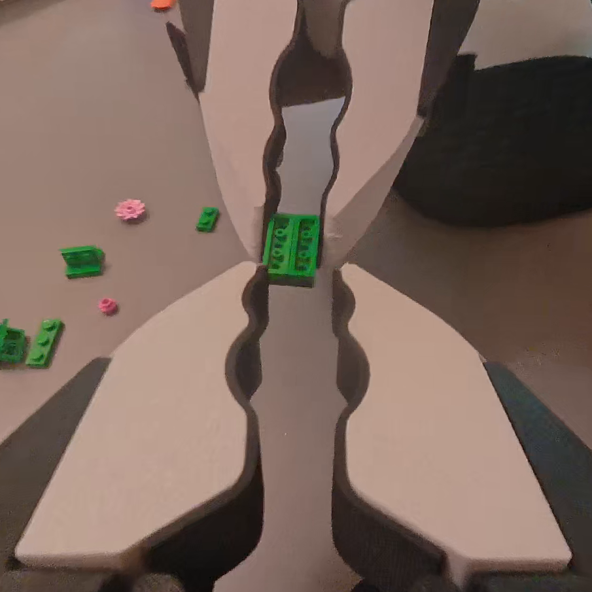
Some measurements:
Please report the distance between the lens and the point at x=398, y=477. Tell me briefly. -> Somewhere near 72mm.
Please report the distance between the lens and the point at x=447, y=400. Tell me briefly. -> Somewhere near 85mm.
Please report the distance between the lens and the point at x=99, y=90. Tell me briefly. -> Somewhere near 375mm.
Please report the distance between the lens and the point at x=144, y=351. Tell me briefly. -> Somewhere near 95mm.
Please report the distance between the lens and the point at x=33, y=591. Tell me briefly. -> Somewhere near 58mm.
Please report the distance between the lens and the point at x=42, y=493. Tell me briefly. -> Somewhere near 69mm.
